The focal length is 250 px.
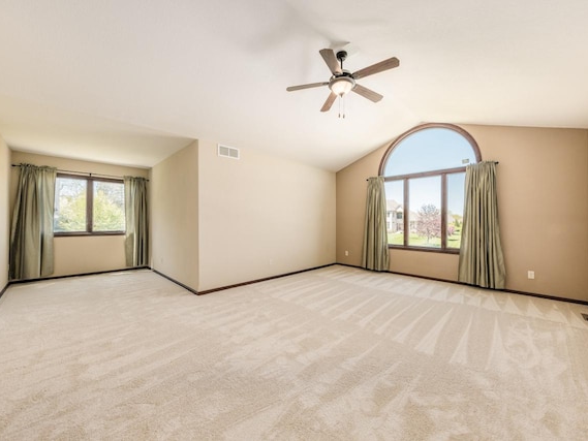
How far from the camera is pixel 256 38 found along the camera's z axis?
2492 mm

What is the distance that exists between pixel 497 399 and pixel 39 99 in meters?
5.05

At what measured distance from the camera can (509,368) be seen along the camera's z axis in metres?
2.04

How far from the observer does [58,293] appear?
4.26 m

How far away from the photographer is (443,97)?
3560 mm

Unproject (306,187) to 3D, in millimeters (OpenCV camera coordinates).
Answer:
(311, -785, 6036)

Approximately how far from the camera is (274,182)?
531 centimetres

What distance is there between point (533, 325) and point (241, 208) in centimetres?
445

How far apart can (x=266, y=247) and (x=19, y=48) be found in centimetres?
396

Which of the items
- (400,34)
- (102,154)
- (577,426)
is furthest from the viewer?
(102,154)

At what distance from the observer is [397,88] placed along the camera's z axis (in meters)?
3.49

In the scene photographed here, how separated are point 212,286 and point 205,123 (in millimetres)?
2588

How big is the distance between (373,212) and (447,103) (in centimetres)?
269

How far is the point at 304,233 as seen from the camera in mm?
5994

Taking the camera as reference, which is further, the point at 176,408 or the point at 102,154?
the point at 102,154

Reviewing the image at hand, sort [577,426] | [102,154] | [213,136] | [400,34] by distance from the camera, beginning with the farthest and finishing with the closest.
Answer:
[102,154] → [213,136] → [400,34] → [577,426]

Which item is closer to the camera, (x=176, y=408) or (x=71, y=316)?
(x=176, y=408)

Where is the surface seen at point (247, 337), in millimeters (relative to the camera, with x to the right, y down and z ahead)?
(-476, 1213, 2660)

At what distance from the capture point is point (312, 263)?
20.3 feet

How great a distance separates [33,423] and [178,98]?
3144mm

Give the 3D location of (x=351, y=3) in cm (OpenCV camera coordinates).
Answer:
(48, -179, 208)

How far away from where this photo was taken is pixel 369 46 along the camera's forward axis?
2627mm
